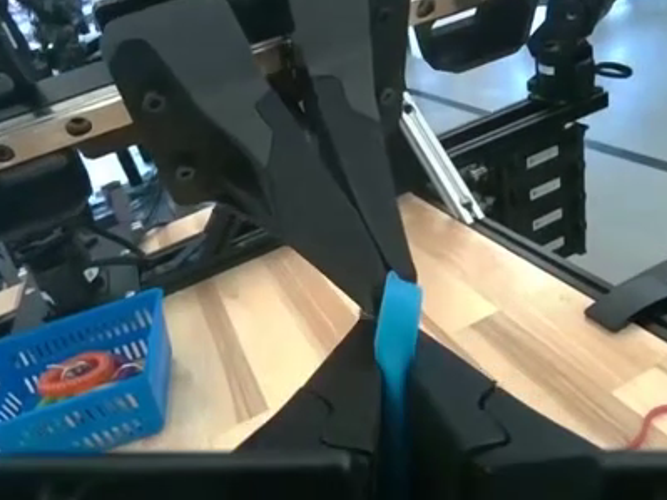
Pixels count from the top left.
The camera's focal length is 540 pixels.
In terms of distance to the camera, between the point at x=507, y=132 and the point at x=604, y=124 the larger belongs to the point at x=604, y=124.
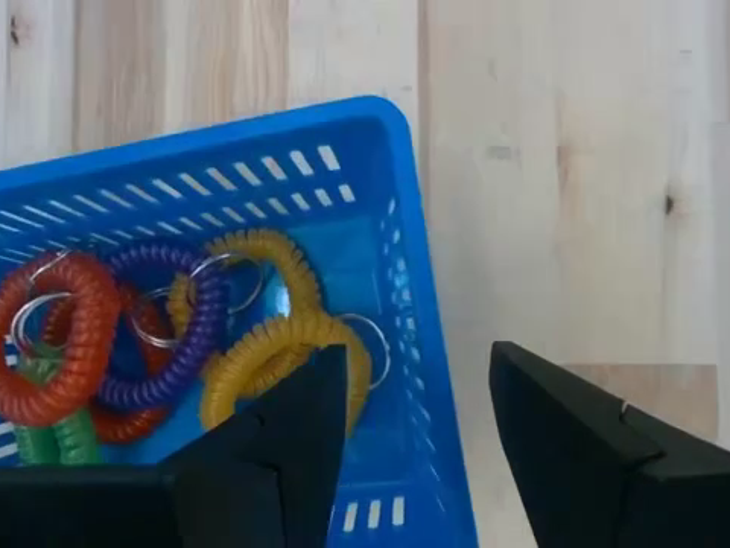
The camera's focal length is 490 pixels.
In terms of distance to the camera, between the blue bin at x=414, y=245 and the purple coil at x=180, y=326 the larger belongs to the purple coil.
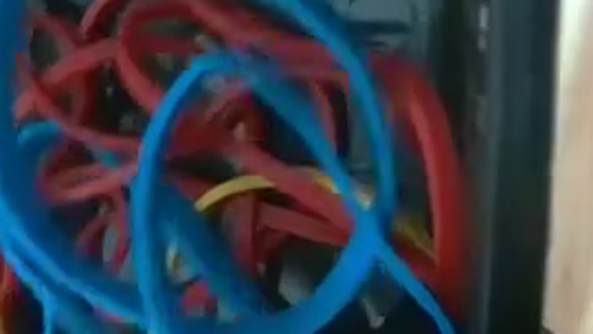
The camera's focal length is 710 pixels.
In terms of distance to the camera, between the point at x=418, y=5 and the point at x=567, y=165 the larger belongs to the point at x=567, y=165.
